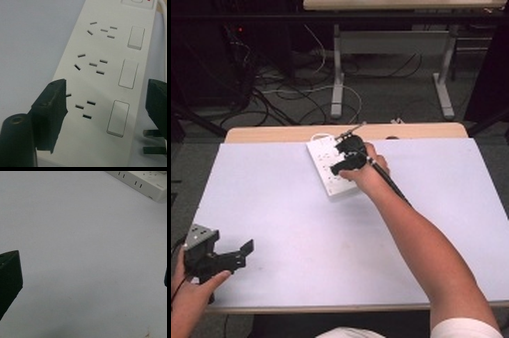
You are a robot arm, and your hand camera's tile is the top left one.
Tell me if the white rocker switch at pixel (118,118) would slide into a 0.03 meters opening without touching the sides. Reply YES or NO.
YES
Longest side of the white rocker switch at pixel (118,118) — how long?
It's about 0.028 meters long.
